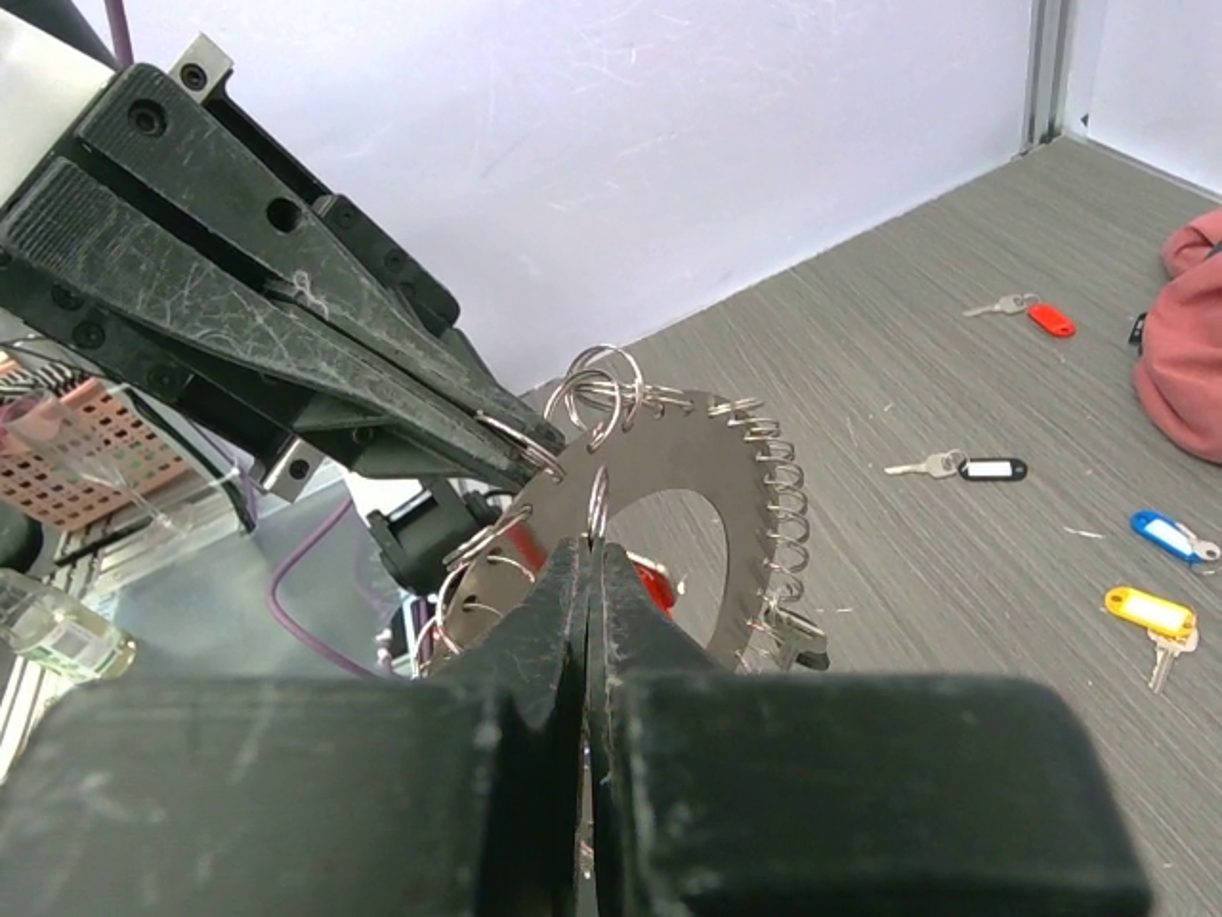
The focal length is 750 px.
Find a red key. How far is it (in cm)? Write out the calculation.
Position in the image: (1045, 314)
Endpoints: (1033, 306), (1071, 336)
Size in the image = sqrt((1071 - 1033)**2 + (336 - 306)**2) = 48 px
Real size ~ 4.3 cm
Distance = focal length * real size / size in the image = 750 * 4.3 / 48 = 67.2 cm
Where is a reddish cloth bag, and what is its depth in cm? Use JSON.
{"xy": [1177, 377], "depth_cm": 53.2}
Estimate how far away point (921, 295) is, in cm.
73.5
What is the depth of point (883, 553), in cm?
56.5
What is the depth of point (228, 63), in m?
0.178
